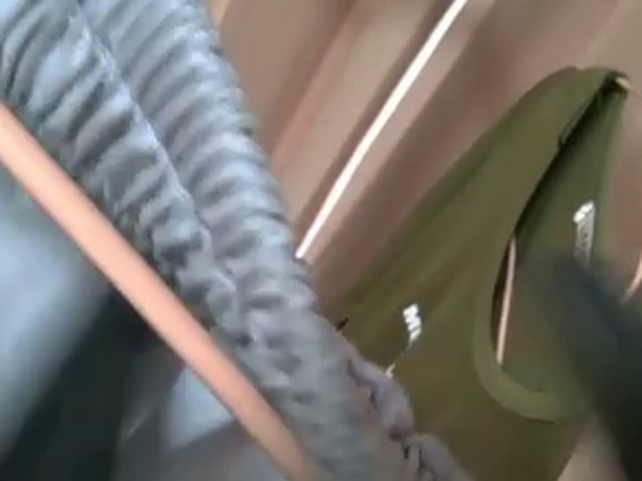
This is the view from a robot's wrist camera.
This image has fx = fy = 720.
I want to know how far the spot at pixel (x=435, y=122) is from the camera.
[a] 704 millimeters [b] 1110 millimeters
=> [a] 704 millimeters
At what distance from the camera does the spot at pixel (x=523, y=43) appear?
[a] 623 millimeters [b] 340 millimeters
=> [a] 623 millimeters
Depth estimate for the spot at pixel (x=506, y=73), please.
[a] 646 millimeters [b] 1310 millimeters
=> [a] 646 millimeters
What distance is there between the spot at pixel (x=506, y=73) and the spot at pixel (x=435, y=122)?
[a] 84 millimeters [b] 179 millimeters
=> [a] 84 millimeters
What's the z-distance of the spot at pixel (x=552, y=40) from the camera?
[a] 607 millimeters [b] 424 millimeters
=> [a] 607 millimeters
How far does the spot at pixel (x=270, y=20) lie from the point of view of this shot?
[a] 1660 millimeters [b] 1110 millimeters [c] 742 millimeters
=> [c] 742 millimeters
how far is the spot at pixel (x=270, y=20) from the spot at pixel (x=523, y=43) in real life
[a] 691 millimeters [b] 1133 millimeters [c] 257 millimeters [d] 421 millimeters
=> [c] 257 millimeters
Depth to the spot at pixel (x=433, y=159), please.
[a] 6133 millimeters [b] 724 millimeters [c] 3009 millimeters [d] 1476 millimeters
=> [b] 724 millimeters
